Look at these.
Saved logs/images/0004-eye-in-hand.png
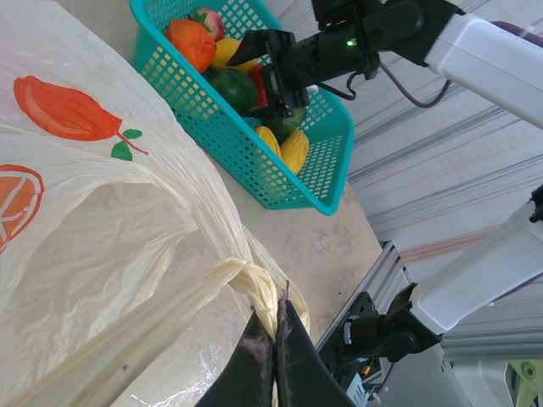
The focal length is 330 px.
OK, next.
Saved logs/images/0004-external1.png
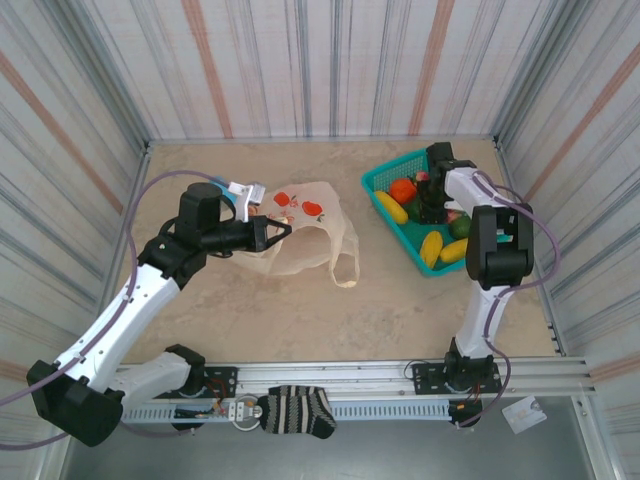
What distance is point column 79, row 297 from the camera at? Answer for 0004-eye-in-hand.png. 28.5 centimeters
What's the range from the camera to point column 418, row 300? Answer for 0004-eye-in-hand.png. 44.5 centimeters
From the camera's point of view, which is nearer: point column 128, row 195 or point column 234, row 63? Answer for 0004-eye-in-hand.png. point column 128, row 195
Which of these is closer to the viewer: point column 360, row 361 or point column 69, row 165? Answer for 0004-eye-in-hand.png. point column 69, row 165
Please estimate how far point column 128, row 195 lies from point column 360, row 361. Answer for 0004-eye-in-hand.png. 43.7 centimeters
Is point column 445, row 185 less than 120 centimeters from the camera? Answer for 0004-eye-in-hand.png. yes
